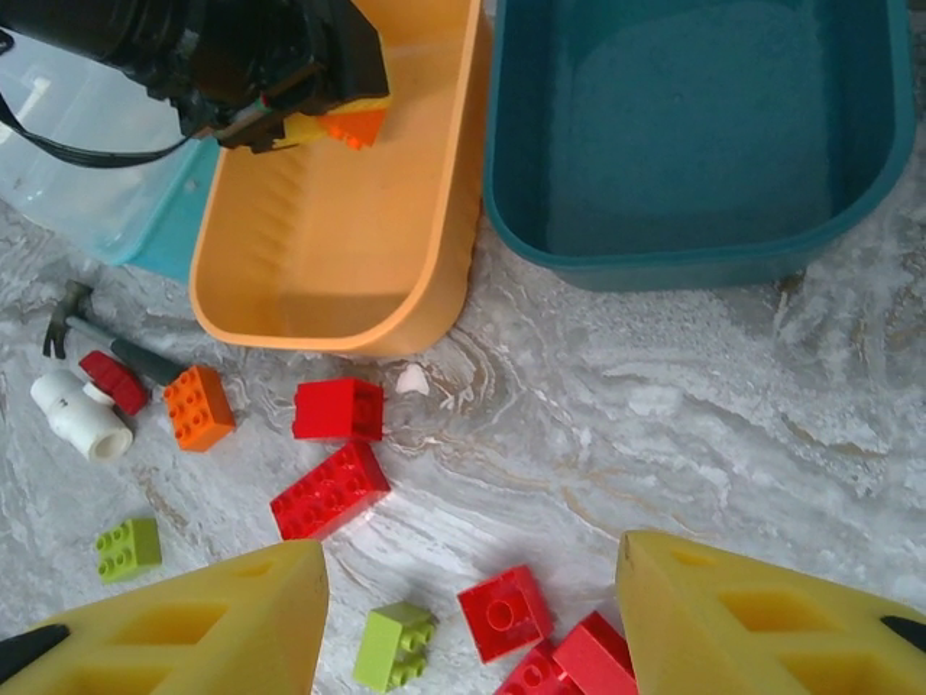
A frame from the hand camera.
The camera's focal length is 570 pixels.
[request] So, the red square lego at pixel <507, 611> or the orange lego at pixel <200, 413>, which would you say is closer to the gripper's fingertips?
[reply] The red square lego
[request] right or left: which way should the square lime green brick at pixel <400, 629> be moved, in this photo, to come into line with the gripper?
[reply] Right
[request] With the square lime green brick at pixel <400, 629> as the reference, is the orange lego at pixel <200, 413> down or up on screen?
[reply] Up
